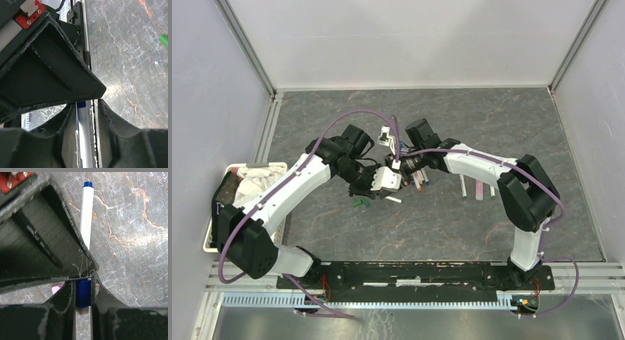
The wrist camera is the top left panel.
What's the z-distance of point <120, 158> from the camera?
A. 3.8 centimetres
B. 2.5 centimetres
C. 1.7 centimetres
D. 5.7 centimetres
D

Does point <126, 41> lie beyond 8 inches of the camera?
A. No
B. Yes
B

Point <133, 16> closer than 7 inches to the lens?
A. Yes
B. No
B

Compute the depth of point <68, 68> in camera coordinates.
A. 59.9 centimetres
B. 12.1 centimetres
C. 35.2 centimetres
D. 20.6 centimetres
B

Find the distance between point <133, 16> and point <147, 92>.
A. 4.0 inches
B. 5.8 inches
B

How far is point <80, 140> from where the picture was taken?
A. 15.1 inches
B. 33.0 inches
A

